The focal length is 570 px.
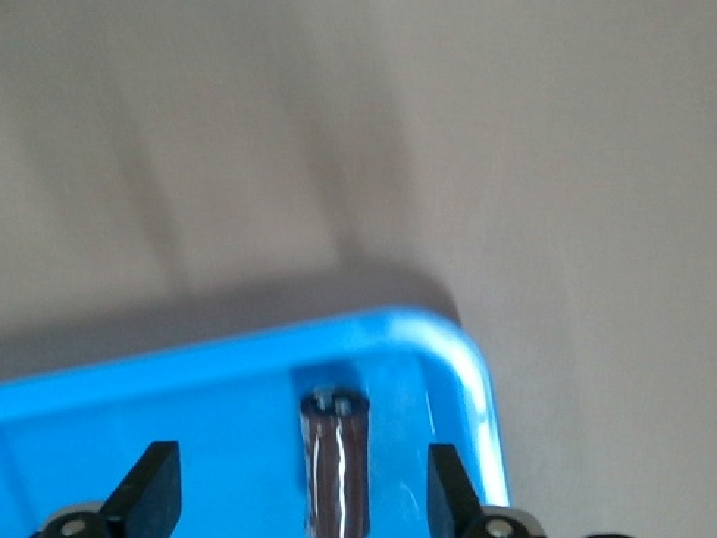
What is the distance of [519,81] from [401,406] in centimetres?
14.1

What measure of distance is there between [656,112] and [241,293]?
0.585 feet

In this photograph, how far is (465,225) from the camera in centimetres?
23.2

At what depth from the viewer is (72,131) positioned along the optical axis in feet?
0.726

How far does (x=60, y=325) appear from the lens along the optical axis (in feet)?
0.792

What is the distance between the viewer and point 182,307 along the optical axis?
0.787ft

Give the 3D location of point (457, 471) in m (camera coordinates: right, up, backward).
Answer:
(0.024, -0.050, -0.140)

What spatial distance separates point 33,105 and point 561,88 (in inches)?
8.09

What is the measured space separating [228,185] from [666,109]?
172mm

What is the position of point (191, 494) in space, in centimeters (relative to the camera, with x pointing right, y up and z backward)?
(-7.7, -10.4, -25.9)

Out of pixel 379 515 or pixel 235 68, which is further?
pixel 379 515

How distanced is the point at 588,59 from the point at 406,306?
4.64 inches

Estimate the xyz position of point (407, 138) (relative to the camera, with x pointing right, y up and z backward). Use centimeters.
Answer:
(1.9, 5.1, -22.3)

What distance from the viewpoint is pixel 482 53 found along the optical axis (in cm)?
21.5

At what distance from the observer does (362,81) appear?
217 millimetres

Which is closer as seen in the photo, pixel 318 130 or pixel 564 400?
pixel 318 130

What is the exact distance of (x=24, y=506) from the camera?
0.260 m

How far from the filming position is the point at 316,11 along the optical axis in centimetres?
21.1

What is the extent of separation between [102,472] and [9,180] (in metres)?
0.136

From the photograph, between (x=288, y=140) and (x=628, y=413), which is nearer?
(x=288, y=140)

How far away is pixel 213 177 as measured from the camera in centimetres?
22.6

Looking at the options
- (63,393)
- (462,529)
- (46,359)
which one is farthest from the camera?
(46,359)

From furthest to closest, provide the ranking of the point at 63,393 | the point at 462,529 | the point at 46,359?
1. the point at 46,359
2. the point at 63,393
3. the point at 462,529
